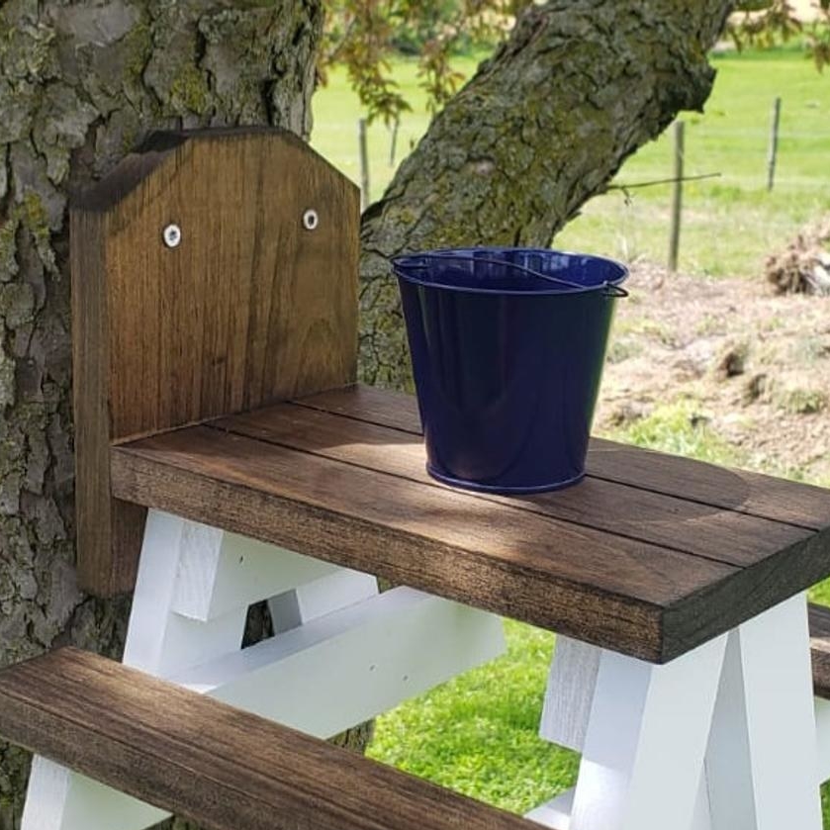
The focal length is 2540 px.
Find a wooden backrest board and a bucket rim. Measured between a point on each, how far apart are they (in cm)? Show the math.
Wooden backrest board: pixel (200, 305), depth ≈ 85.8 cm
Bucket rim: pixel (471, 255), depth ≈ 82.3 cm
Gap in the image plane ≈ 9.2 cm
Depth gap = 85.8 - 82.3 = 3.5 cm
Distance = sqrt(gap in the image plane^2 + depth gap^2) = sqrt(9.2^2 + 3.5^2) = 9.8 cm
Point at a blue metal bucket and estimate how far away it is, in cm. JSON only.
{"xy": [507, 360], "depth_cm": 78.1}
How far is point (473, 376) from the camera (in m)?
0.787
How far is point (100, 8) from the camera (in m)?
0.838
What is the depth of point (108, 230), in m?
0.822
